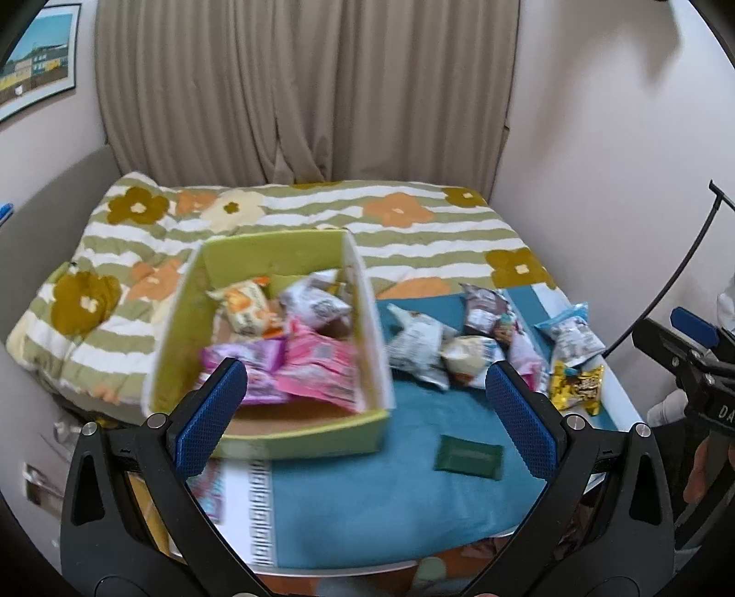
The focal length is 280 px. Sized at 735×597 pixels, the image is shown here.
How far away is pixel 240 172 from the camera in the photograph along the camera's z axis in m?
1.22

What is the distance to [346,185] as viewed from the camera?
3.951ft

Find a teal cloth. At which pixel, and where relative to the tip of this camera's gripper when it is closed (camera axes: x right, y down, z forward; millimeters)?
(390, 496), offset (26, 203, 123)

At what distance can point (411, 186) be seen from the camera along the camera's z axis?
1263 millimetres

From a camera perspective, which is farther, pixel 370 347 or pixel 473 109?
pixel 473 109

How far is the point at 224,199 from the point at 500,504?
48.94 inches

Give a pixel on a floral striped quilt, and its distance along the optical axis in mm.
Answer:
(413, 229), 1014 mm

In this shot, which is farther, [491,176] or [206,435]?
[491,176]

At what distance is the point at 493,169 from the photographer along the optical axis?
1.28 m

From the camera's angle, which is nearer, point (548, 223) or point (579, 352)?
point (579, 352)

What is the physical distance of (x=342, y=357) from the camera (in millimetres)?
321

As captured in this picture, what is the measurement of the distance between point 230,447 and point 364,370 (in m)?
0.17

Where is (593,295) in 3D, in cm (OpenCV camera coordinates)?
(77.9, 3.5, 74.5)

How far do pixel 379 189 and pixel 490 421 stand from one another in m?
1.08

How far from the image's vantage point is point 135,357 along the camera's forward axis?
1.661 feet

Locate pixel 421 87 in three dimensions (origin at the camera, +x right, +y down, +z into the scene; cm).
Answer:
(25.8, -93.9, 108.3)

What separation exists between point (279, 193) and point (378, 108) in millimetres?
595

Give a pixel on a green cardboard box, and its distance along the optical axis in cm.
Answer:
(367,321), 31.6 cm

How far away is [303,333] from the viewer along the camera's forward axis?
326mm

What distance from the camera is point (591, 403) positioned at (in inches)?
11.79
